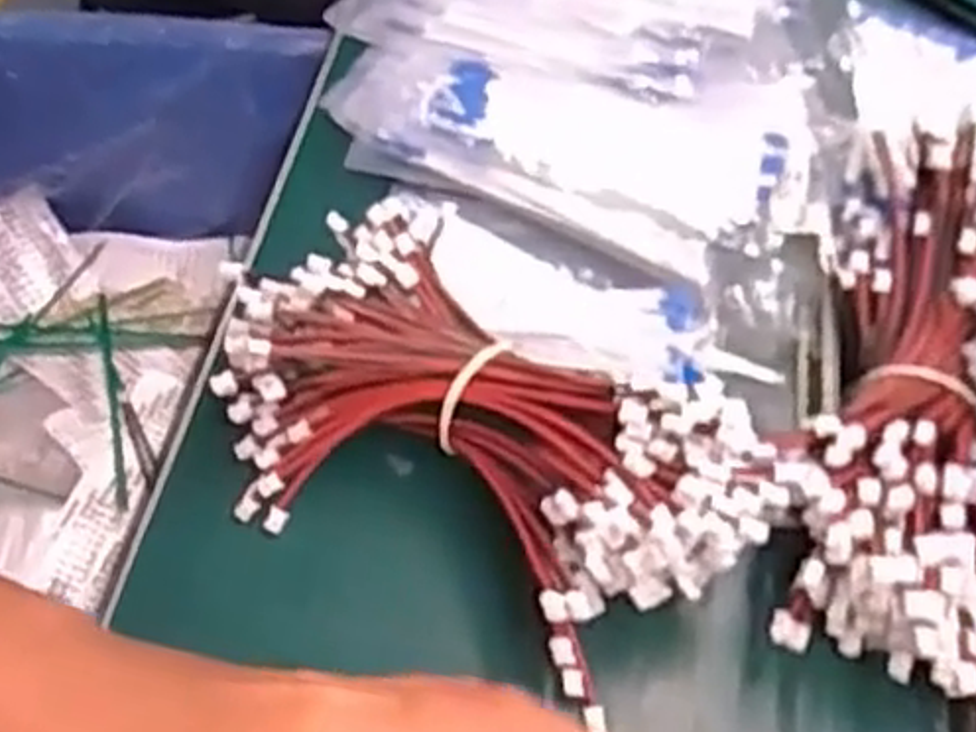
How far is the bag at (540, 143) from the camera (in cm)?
50.1
